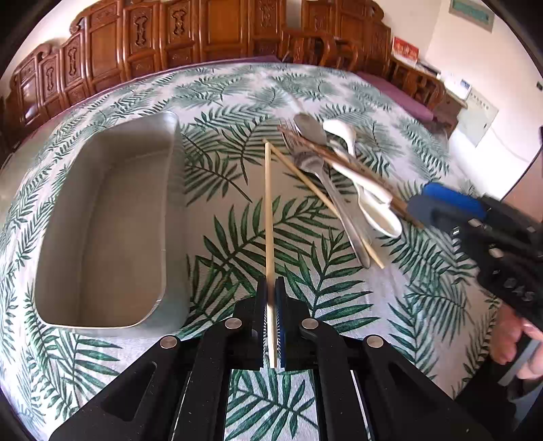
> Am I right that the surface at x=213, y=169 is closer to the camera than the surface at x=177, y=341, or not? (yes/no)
no
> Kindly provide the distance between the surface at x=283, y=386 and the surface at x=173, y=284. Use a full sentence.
The surface at x=283, y=386 and the surface at x=173, y=284 sit about 10 cm from each other.
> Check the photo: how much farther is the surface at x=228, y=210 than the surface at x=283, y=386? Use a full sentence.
The depth of the surface at x=228, y=210 minus the depth of the surface at x=283, y=386 comes out to 7 cm.
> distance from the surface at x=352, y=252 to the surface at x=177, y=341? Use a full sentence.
The segment joining the surface at x=352, y=252 and the surface at x=177, y=341 has a length of 16 cm.
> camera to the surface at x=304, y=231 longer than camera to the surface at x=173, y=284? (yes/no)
yes
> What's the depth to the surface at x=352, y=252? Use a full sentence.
The camera sees the surface at x=352, y=252 at a depth of 17 cm.
